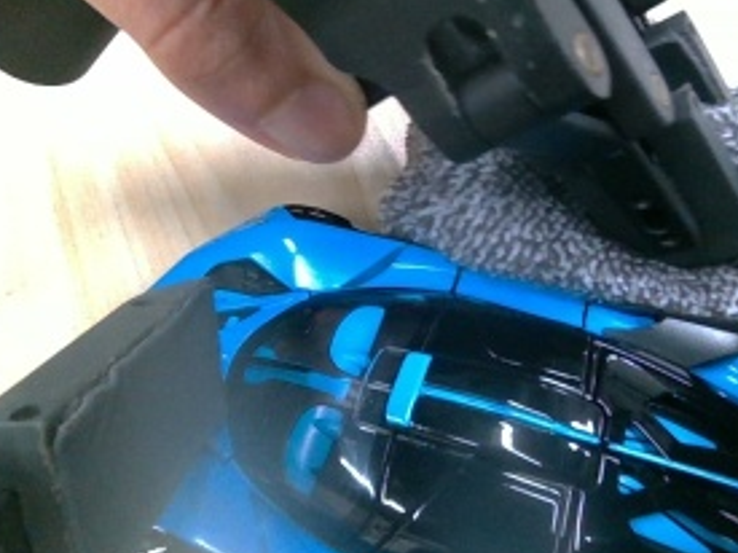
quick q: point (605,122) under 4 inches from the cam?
Yes
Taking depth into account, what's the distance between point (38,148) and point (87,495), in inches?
Roughly 5.1 inches
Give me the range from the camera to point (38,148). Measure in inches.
Roughly 6.7 inches
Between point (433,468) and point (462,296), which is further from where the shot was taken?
Point (462,296)
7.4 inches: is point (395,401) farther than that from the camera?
No
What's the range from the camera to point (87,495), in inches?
Roughly 2.7 inches
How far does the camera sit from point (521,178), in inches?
Roughly 3.8 inches
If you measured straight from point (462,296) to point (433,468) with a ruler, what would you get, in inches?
Roughly 1.3 inches
